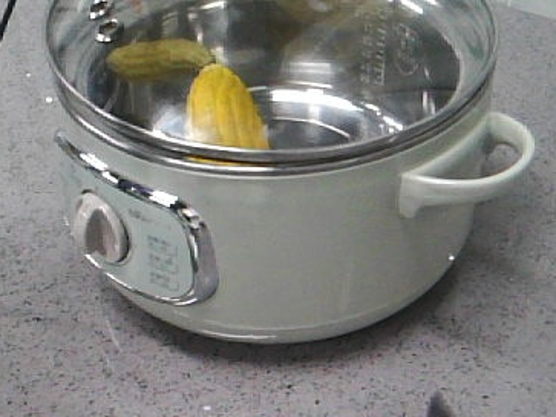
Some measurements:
Q: What's the actual width across the corn at [141, 60]?
a: 0.024 metres
b: 0.051 metres
A: a
Q: Which of the corn at [141, 60] and the pot is the camera farther from?
a: the pot
b: the corn
A: b
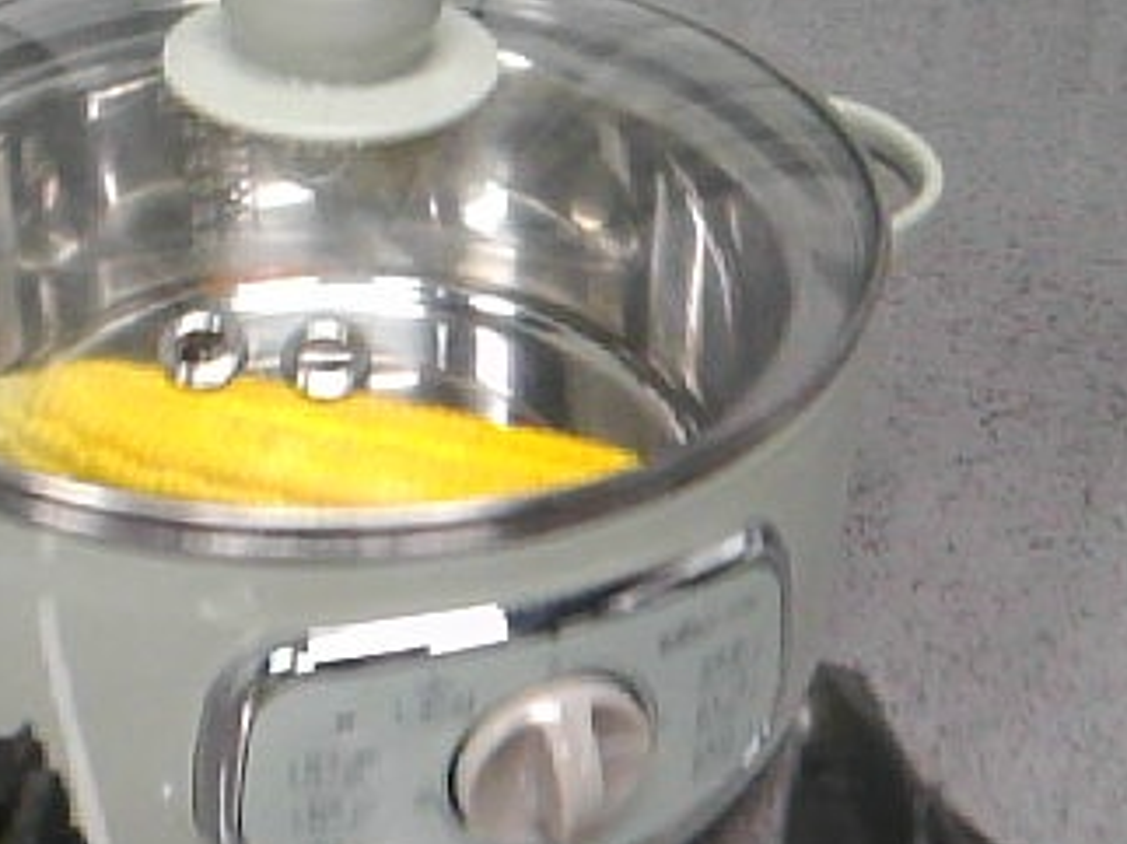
Q: What's the actual width across the round knob at [551, 765]?
a: 0.084 metres
b: 0.039 metres
A: b
Q: Which of the corn and the pot is the camera farther from?
a: the corn
b: the pot
A: a
